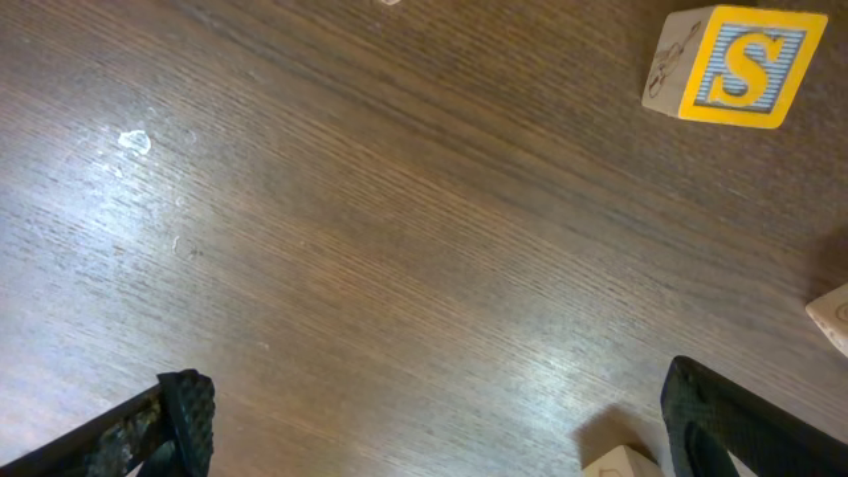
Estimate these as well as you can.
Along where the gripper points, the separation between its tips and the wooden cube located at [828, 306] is 2.9 in.
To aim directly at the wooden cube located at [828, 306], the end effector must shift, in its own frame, down.
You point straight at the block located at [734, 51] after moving 3.4 in to the right and 2.6 in up.
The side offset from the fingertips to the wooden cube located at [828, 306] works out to 6.5 in to the right.
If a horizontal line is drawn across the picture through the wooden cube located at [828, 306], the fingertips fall below it.
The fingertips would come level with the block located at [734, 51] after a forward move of 2.3 in.
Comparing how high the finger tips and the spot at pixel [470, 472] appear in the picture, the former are higher.
